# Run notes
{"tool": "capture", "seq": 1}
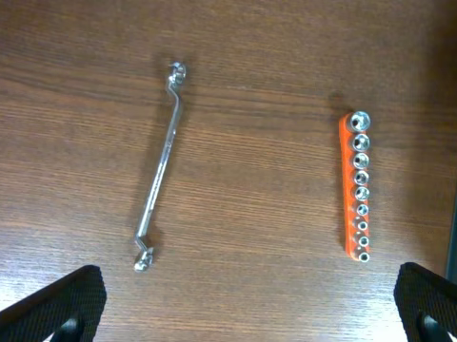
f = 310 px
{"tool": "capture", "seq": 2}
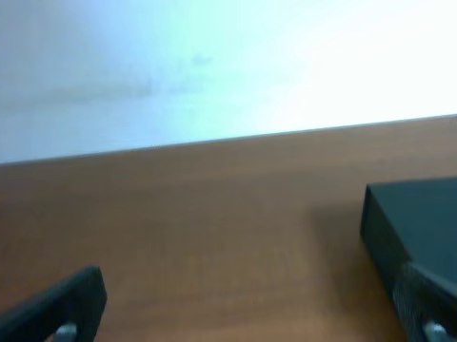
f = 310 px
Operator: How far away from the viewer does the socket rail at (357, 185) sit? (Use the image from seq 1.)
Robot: About 0.239 meters
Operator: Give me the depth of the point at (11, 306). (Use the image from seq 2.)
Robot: About 0.378 meters
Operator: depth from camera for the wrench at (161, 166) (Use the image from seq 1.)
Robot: About 0.251 meters
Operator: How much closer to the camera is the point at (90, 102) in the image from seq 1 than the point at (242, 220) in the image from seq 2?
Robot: 0.201 meters
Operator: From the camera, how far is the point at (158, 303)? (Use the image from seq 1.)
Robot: About 0.259 meters
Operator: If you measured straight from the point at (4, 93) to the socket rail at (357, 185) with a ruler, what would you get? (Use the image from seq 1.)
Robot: About 0.284 meters
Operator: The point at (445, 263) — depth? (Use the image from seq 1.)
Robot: About 0.257 meters
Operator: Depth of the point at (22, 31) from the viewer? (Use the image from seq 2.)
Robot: About 0.547 meters
